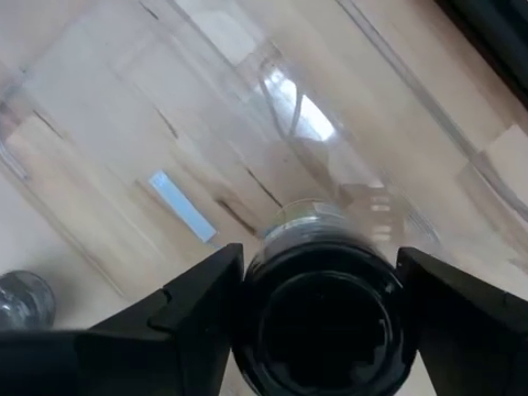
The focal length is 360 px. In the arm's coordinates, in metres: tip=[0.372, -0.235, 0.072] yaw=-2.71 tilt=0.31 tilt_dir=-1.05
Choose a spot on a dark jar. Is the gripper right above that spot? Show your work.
Dark jar: at (320, 319)
Spot straight below the gripper: (322, 260)
Offset right in the picture ≈ -0.003 m
Offset up in the picture ≈ -0.006 m
Picture right, in the arm's axes = (cos(yaw), sin(yaw)) = (cos(-2.71), sin(-2.71)) = (-0.908, -0.418)
Picture up, in the arm's axes = (-sin(yaw), cos(yaw)) = (0.418, -0.908)
Move = offset right × picture right + offset up × picture up = -0.003 × (-0.908, -0.418) + (-0.006) × (0.418, -0.908) = (0.000, 0.007) m
Goal = tip + move = (0.372, -0.235) + (0.000, 0.007) = (0.372, -0.228) m
Length of the move = √(0.000² + 0.007²) = 0.007 m
Lined up (within 0.02 m)? 0.007 < 0.02, so yes
